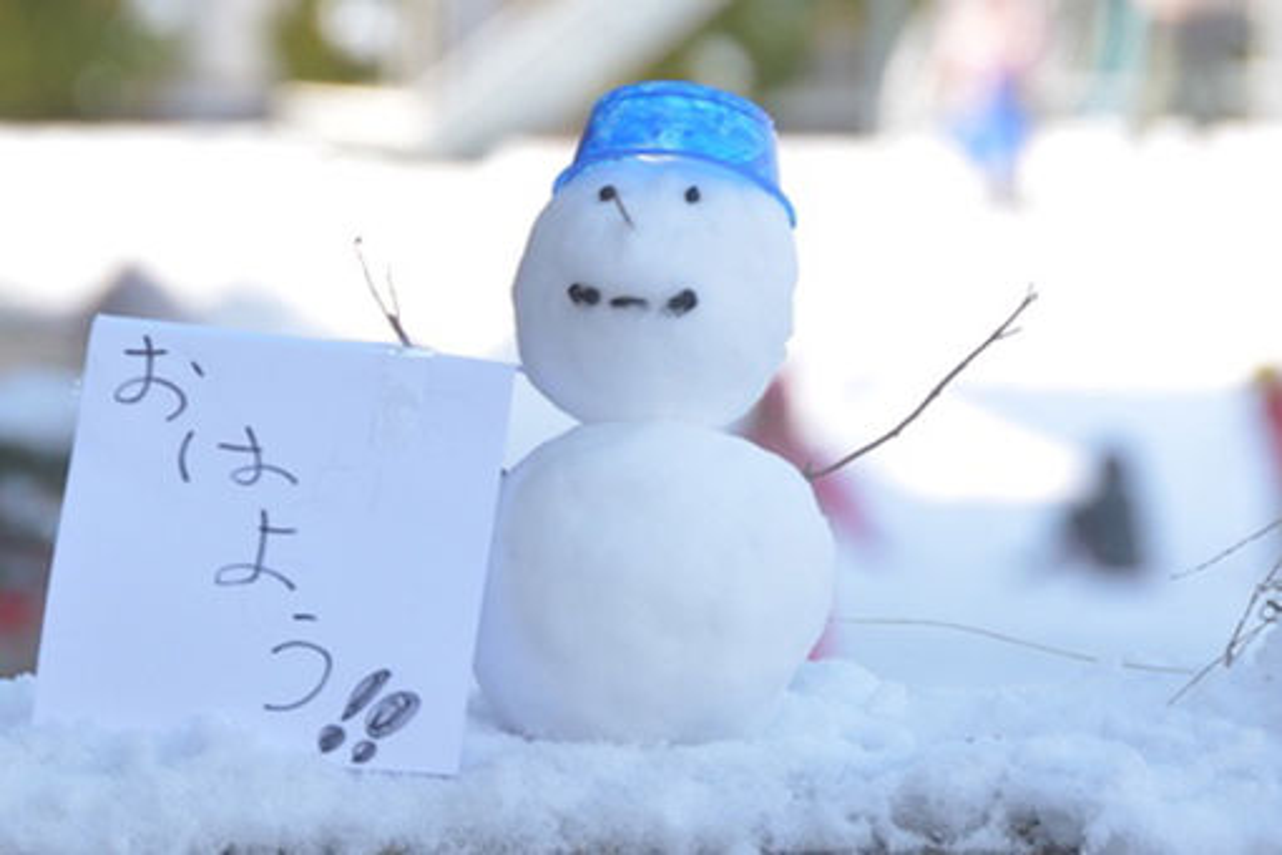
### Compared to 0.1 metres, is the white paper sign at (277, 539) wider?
Yes.

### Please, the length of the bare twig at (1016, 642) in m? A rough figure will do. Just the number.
0.2

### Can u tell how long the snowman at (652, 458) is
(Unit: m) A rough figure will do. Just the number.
0.3

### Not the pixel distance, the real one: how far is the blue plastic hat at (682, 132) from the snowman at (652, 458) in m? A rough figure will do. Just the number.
0.2

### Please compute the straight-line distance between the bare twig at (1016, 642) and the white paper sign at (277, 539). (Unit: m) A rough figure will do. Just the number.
0.4

